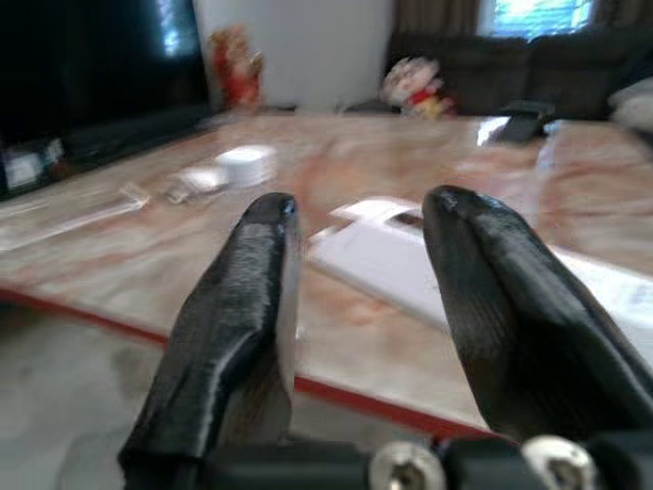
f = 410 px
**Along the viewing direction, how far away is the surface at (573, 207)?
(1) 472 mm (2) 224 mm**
(1)

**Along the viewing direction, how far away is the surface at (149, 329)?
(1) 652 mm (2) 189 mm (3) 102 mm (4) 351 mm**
(4)

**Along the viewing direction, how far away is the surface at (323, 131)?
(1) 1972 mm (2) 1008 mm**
(2)

